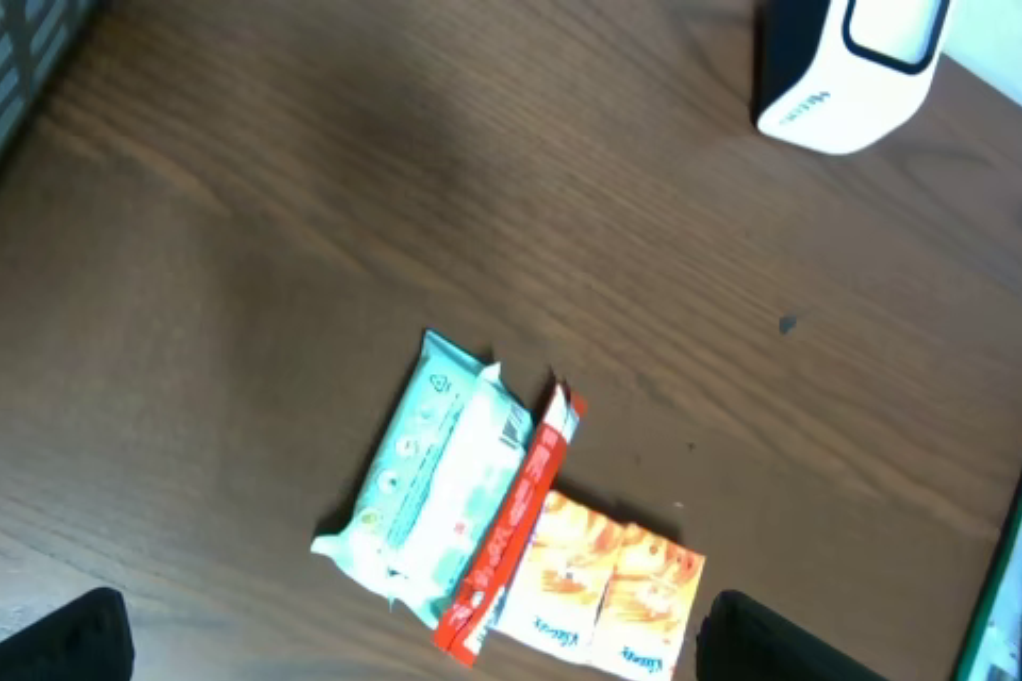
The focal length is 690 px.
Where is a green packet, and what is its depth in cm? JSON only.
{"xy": [454, 445], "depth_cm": 33.8}
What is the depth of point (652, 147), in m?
0.426
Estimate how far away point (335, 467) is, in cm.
34.3
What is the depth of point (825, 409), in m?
0.447
